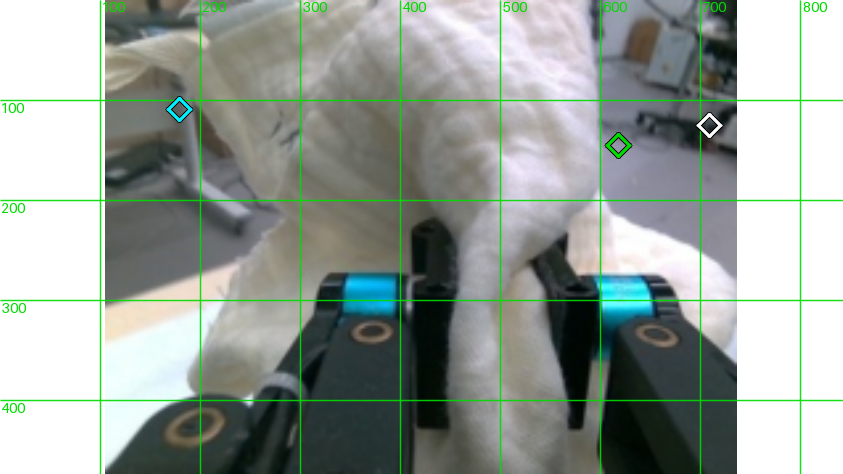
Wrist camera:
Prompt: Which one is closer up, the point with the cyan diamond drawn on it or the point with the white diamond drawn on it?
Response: point with the cyan diamond drawn on it

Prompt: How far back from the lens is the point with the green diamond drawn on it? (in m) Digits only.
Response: 3.03

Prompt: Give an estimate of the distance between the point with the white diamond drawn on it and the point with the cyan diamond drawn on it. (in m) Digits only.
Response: 3.22

